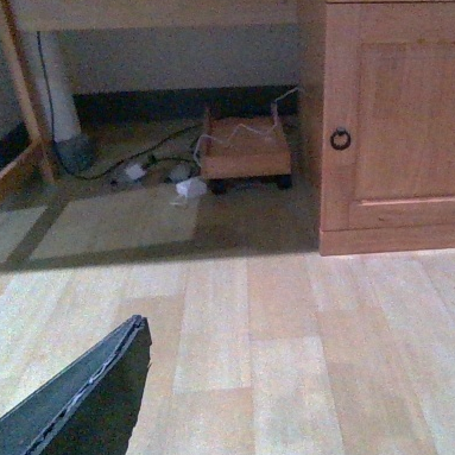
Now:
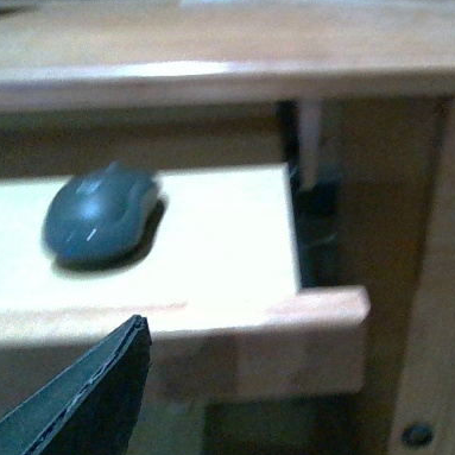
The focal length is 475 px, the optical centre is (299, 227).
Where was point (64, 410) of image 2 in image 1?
on the gripper
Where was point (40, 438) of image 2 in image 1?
on the gripper
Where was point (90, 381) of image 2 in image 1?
on the gripper
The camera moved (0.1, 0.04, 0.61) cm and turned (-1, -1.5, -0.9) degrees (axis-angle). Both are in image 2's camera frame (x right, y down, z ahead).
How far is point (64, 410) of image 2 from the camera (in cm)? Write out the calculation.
In image 1: it moves with the camera, so can't triangulate
Depth ≈ 7.1 cm
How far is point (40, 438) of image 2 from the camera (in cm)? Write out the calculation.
In image 1: it moves with the camera, so can't triangulate
Depth ≈ 6.6 cm
